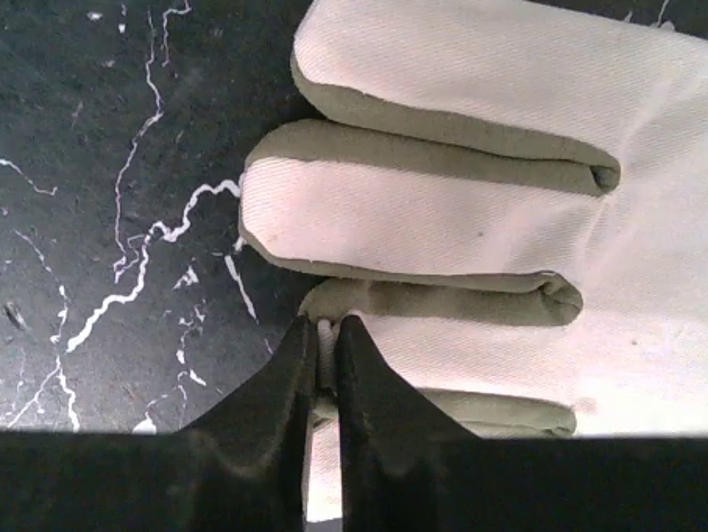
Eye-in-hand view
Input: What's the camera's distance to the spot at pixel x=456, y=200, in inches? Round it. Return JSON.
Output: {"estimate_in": 5}
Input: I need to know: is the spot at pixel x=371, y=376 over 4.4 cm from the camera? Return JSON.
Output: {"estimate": true}
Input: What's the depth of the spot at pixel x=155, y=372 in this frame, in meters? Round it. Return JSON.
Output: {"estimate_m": 0.15}
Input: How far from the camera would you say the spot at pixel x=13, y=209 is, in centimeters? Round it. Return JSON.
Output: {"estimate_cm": 13}
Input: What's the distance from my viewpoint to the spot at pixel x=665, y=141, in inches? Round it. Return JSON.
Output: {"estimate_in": 6}
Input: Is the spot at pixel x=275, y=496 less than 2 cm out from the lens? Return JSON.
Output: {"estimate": false}
